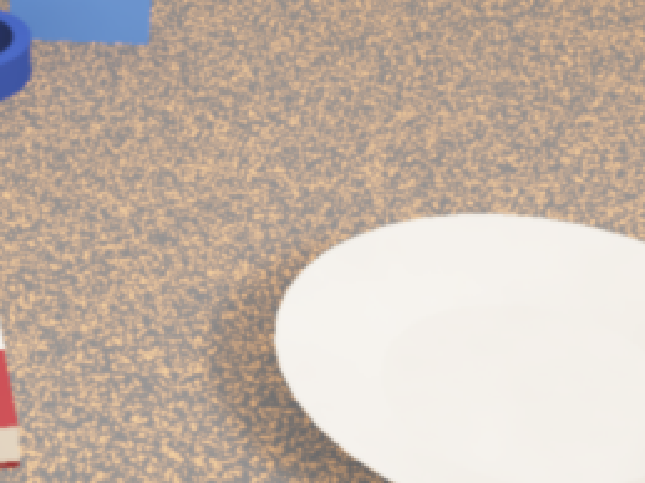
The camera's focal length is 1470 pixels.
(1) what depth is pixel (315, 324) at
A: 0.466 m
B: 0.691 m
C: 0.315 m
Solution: B
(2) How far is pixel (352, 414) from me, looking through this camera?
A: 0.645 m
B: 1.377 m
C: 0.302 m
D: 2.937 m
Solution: A
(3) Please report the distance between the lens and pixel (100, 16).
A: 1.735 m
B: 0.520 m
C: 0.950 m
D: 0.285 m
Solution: C
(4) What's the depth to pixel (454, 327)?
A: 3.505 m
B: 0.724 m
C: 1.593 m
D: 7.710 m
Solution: B
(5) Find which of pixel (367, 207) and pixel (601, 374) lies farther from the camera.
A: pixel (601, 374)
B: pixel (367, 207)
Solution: B
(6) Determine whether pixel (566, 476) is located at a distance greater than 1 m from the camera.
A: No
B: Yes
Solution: A
